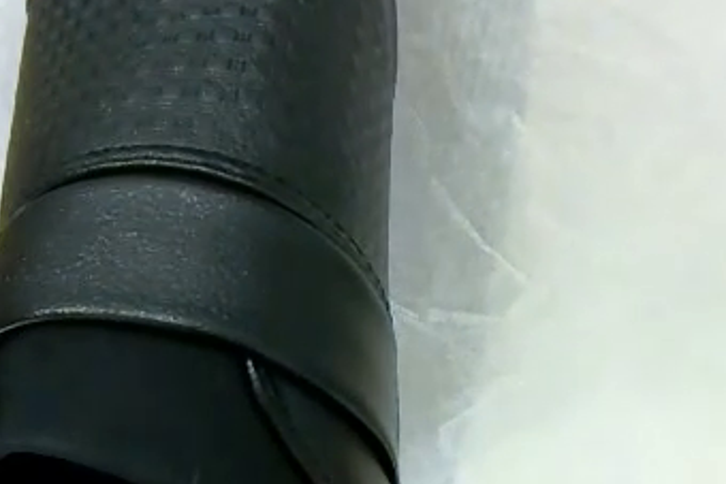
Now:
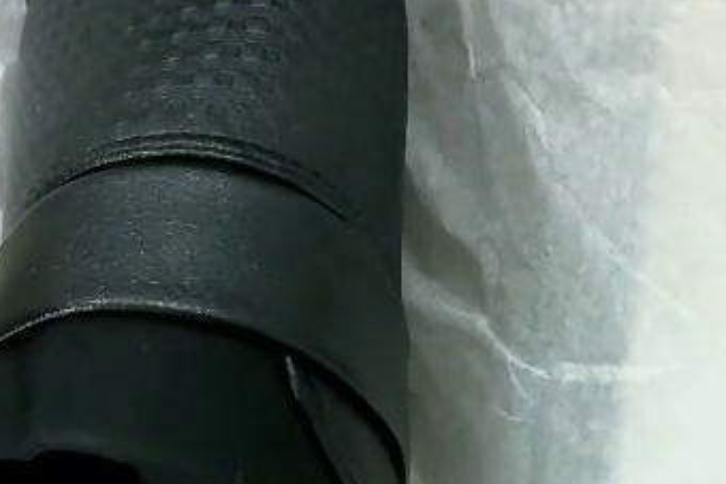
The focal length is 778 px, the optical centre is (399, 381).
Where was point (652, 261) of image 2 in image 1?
[508, 250]
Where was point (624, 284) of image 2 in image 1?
[486, 264]
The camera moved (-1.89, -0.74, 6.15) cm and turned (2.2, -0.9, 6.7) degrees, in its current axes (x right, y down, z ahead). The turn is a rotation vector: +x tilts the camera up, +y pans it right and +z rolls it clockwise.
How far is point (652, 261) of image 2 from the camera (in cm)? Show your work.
Match in image 1: (508, 250)
Lens distortion: too large to triangulate
Estimated depth ~ 13.5 cm
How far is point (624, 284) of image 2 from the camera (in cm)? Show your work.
Match in image 1: (486, 264)
Lens distortion: too large to triangulate
Estimated depth ~ 13.7 cm
